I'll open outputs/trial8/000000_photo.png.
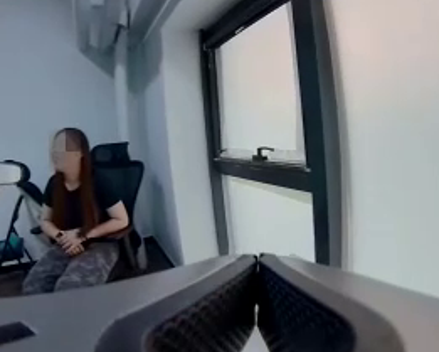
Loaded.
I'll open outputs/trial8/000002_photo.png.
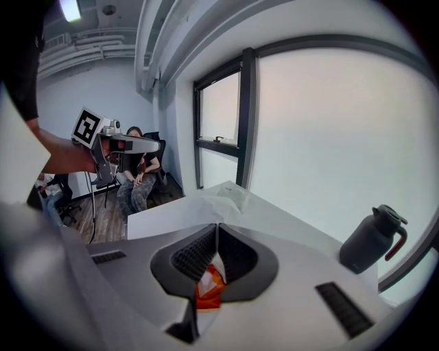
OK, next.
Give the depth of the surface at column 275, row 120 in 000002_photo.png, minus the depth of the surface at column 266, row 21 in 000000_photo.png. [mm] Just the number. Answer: -372
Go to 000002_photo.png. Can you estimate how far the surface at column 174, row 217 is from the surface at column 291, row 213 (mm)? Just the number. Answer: 821
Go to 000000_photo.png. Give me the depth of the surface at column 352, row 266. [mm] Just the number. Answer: 897
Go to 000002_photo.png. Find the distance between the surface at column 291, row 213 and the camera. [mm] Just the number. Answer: 701
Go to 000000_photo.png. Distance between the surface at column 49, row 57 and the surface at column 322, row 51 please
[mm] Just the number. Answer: 2328
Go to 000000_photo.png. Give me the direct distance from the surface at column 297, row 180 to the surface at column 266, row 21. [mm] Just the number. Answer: 733
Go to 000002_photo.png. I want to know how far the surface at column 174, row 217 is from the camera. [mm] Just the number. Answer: 385
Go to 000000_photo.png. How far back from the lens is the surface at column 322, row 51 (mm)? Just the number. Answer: 749
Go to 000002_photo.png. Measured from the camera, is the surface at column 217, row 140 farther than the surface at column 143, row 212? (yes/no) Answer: Yes
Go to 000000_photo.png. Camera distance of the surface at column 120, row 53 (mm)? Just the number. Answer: 1864
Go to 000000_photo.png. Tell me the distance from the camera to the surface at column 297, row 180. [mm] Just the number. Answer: 996
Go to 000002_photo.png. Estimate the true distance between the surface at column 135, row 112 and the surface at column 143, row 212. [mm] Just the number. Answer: 2221
